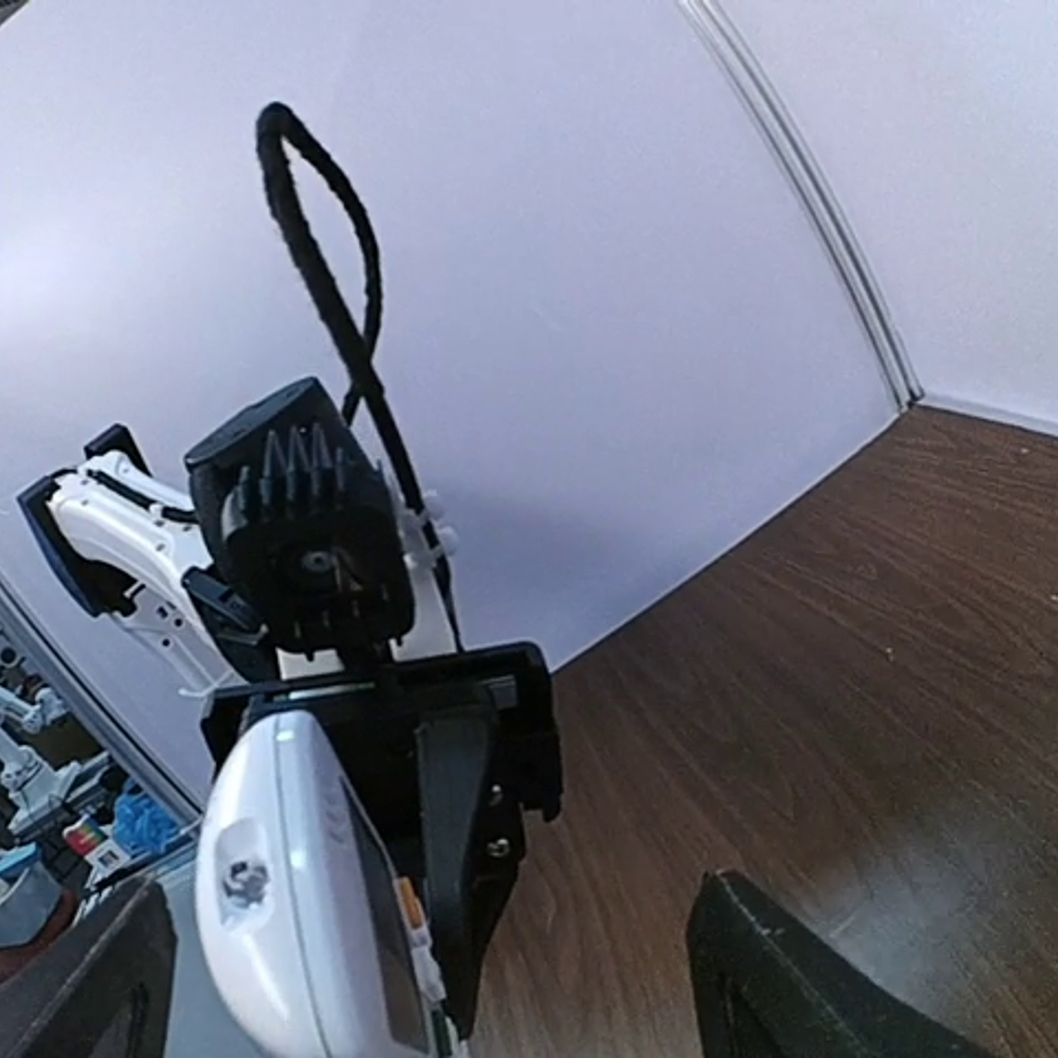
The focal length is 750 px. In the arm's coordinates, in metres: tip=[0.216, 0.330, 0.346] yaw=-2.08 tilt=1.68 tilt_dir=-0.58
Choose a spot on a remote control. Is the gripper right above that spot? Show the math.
Remote control: at (296, 904)
Going straight down, the gripper lands at: (432, 925)
Offset right in the picture: about 0.000 m
Offset up in the picture: about -0.019 m, ignoring height (the point only appears above the landing spot because of the viewpoint)
Picture right, in the arm's axes = (cos(yaw), sin(yaw)) = (cos(-2.08), sin(-2.08)) = (-0.487, -0.873)
Picture up, in the arm's axes = (-sin(yaw), cos(yaw)) = (0.873, -0.487)
Move = offset right * picture right + offset up * picture up = 0.000 * (-0.487, -0.873) + (-0.019) * (0.873, -0.487) = (-0.017, 0.009) m
Goal = tip + move = (0.216, 0.330) + (-0.017, 0.009) = (0.199, 0.339) m
Distance to move = sqrt((-0.017)^2 + 0.009^2) = 0.019 m
Lined up (within 0.02 m)? 0.019 < 0.02, so yes
